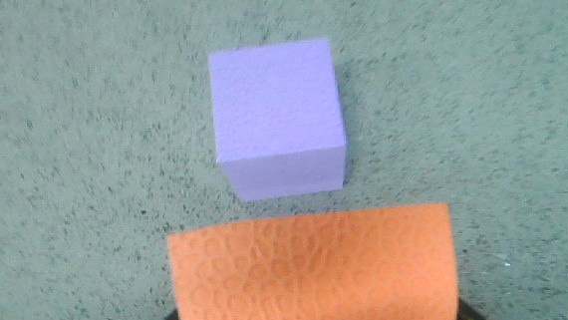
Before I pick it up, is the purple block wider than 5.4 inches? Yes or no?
no
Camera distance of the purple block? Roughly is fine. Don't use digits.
nine inches
